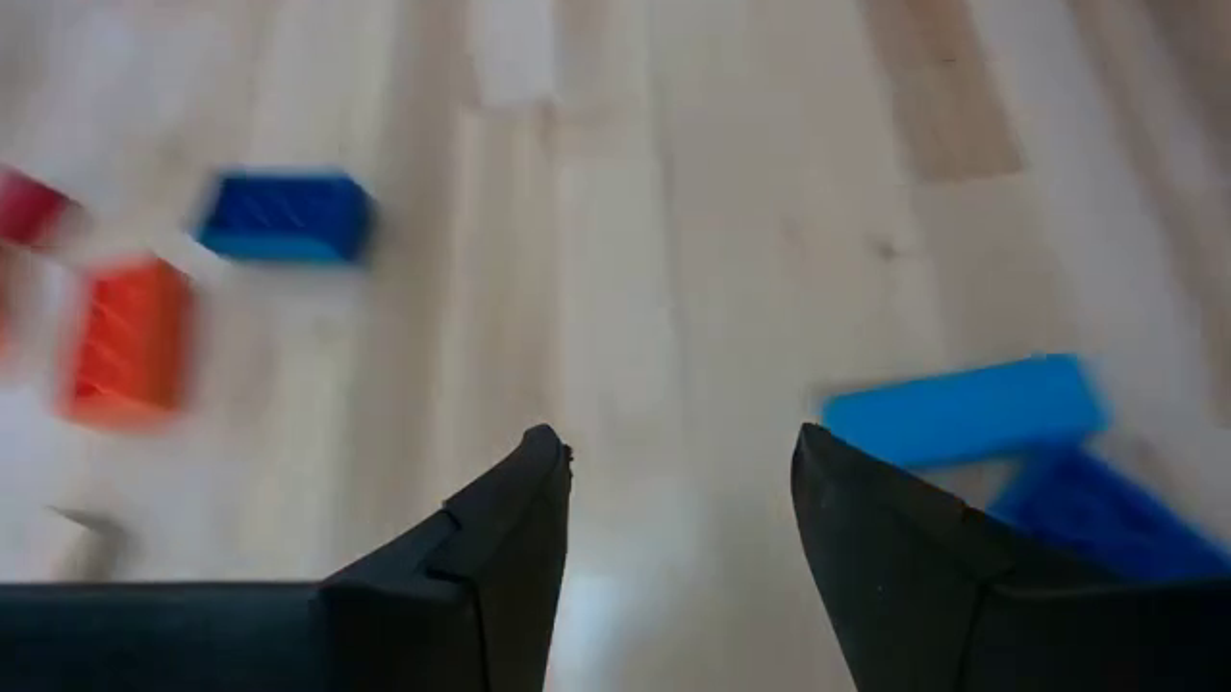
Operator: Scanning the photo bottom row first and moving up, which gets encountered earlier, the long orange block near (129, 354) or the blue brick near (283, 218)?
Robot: the long orange block
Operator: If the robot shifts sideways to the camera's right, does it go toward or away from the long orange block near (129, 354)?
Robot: away from
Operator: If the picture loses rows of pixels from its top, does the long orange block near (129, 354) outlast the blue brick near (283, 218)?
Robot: yes
